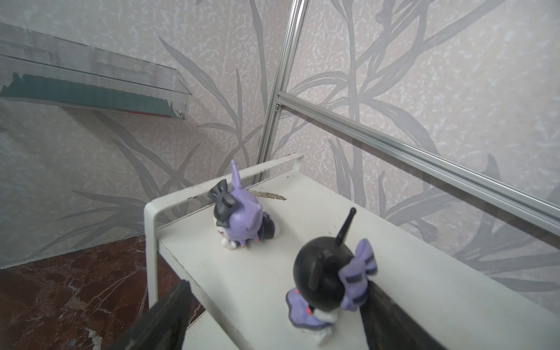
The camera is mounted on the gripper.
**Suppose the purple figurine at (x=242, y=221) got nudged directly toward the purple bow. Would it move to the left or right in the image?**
Right

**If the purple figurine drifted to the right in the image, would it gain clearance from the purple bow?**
No

